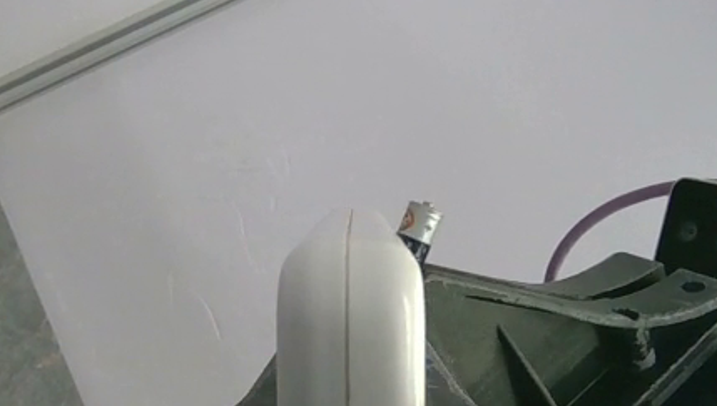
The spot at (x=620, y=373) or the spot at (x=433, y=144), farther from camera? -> spot at (x=433, y=144)
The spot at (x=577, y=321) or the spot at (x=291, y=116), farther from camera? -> spot at (x=291, y=116)
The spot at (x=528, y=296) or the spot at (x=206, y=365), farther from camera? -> spot at (x=206, y=365)
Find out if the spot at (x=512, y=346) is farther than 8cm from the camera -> yes
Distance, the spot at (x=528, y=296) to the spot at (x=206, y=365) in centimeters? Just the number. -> 69.3
